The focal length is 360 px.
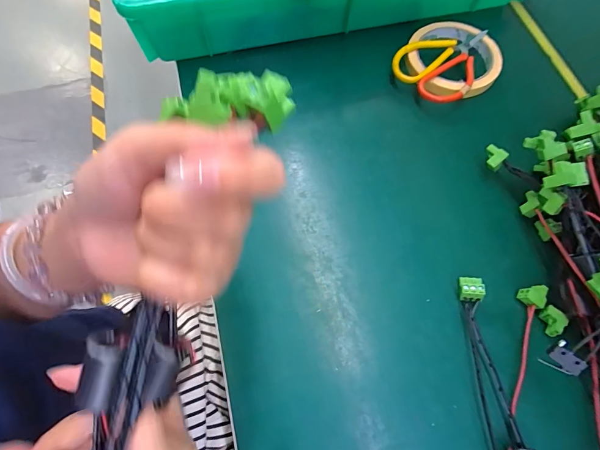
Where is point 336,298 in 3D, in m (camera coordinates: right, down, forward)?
(0.029, 0.058, 0.282)

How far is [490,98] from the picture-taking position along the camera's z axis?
364 mm

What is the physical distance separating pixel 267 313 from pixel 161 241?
0.518 feet

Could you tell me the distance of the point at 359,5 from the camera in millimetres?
363

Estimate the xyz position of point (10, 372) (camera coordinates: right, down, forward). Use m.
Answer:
(-0.173, 0.088, 0.213)

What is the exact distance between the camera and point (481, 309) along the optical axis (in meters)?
0.28

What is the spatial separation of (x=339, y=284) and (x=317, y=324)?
3.6 centimetres

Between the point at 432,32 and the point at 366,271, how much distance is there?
0.28 meters

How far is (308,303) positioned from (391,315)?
0.213 ft

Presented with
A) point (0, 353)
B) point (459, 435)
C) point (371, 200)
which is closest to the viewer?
point (0, 353)

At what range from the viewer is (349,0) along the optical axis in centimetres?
35.2

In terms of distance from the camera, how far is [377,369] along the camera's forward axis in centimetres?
26.0

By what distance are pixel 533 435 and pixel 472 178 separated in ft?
0.67

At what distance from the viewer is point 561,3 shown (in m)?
0.90

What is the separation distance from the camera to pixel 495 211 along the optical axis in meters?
0.31

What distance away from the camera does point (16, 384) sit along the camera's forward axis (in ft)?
0.70

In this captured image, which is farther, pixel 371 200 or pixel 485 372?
pixel 371 200

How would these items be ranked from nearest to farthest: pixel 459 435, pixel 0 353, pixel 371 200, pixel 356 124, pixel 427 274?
pixel 0 353
pixel 459 435
pixel 427 274
pixel 371 200
pixel 356 124

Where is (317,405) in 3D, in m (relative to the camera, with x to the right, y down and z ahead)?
(0.013, 0.128, 0.252)

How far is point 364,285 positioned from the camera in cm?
28.6

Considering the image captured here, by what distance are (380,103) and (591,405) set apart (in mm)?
299

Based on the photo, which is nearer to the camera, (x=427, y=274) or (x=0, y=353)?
(x=0, y=353)

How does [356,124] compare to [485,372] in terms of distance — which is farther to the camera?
[356,124]
